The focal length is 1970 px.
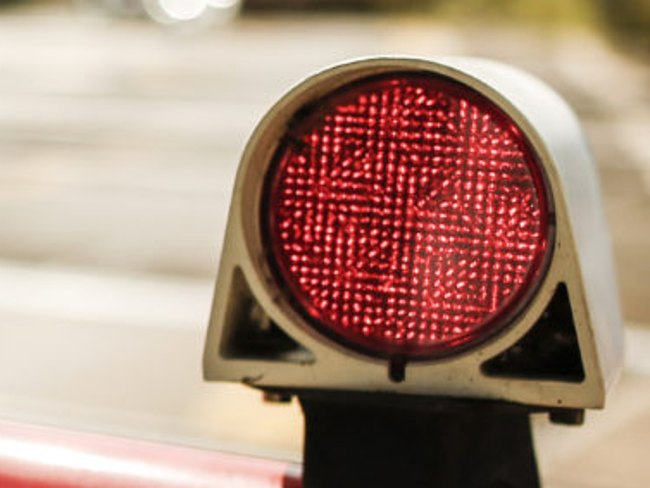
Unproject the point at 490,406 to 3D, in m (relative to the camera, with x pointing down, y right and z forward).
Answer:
(0.07, 0.07, 0.94)

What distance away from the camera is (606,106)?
14.0 m

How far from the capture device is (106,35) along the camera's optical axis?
21.7 metres

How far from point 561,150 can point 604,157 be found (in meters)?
9.85

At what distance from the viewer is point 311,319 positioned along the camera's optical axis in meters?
0.94

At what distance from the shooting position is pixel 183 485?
98 cm

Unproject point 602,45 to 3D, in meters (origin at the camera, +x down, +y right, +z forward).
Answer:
(-2.00, 2.67, 21.23)

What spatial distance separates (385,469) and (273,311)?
90mm

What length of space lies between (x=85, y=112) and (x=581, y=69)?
240 inches

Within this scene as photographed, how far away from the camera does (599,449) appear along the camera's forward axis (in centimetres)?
470

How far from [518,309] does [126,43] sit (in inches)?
754

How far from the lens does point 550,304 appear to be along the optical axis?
0.92 m

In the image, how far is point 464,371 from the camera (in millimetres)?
927

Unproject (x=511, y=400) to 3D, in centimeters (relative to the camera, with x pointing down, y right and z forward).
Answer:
(7, 8, 93)

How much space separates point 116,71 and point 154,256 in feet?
29.2

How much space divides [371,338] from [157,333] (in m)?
4.91

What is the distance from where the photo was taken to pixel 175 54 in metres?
18.2

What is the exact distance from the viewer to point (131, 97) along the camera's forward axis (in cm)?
1363
